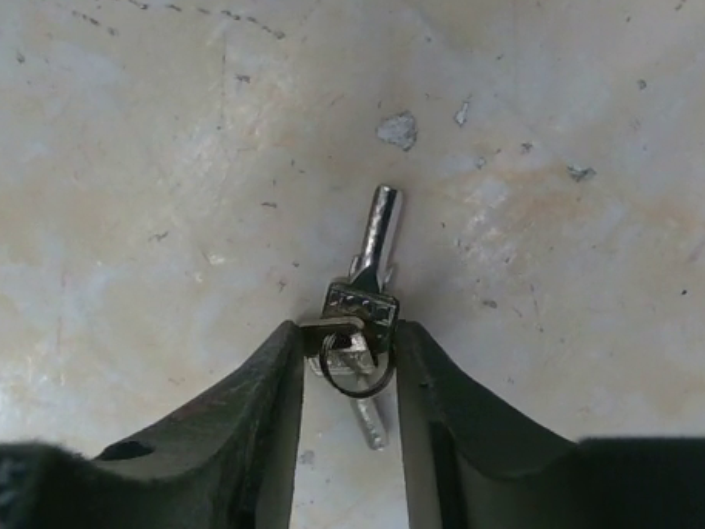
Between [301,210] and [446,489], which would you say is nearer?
[446,489]

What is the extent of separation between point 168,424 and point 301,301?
66 mm

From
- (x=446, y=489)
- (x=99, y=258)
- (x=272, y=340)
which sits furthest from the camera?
(x=99, y=258)

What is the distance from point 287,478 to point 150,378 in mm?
59

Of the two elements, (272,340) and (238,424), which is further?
(272,340)

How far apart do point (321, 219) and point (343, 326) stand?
26 millimetres

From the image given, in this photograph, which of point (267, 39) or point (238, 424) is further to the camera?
point (267, 39)

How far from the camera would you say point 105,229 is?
144 mm

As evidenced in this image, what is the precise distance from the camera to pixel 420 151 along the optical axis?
0.447 ft

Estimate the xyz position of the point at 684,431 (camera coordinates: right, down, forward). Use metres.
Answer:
(0.090, 0.045, 0.160)

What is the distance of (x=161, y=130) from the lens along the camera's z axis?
0.444 ft

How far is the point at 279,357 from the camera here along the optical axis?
116 mm

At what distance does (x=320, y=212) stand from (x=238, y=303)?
31mm

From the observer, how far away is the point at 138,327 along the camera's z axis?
152 millimetres

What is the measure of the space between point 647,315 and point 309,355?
0.085 metres

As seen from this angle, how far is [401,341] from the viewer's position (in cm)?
12.8

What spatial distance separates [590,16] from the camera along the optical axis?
0.412ft

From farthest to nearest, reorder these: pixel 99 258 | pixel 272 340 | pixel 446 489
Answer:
1. pixel 99 258
2. pixel 272 340
3. pixel 446 489

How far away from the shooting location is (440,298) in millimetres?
148

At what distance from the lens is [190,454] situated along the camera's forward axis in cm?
7.2

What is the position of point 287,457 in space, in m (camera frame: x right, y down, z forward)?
(-0.012, 0.036, 0.114)

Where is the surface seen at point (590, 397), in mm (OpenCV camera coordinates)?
(62, 35, 157)

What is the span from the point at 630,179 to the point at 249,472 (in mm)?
109
